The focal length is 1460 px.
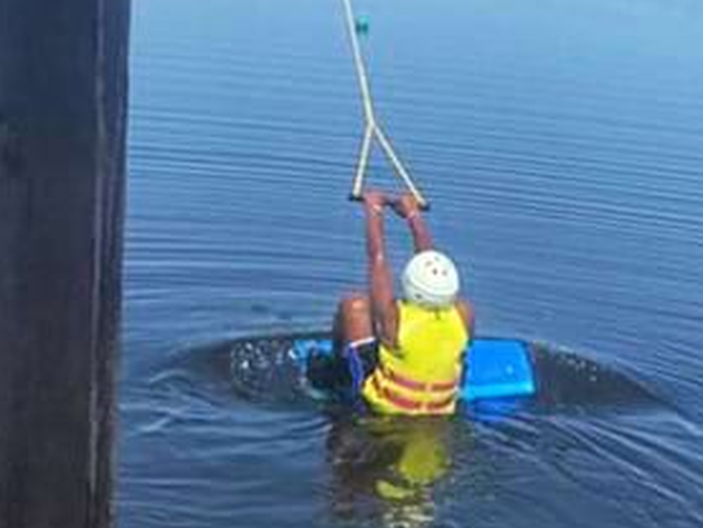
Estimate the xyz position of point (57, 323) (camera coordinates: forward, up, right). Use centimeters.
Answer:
(182, -7, -36)

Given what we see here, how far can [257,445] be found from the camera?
9449mm

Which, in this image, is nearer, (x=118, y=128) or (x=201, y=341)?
(x=118, y=128)

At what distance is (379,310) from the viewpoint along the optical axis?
30.4 ft

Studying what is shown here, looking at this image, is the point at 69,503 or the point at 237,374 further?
the point at 237,374

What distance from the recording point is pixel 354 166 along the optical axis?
17.7 m

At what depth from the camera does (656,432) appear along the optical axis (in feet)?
33.2

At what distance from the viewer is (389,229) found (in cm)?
1539

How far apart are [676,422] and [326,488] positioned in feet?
9.37

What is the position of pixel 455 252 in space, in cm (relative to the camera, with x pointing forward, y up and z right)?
(1449, 11, 103)

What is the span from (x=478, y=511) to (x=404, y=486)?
53cm

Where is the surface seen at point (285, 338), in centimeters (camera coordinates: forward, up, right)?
(1138, -58, -51)

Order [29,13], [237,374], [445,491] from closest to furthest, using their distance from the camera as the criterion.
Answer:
[29,13] → [445,491] → [237,374]

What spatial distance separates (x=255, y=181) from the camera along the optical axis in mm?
16389

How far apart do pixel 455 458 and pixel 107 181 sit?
7.81 m

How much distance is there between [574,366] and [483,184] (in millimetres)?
6273

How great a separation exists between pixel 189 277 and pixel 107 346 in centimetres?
1088

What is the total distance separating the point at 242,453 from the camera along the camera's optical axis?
30.6 feet

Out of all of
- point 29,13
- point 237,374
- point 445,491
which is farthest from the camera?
point 237,374

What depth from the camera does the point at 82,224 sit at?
181 cm

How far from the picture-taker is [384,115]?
20.7 m

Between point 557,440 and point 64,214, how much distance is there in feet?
27.4
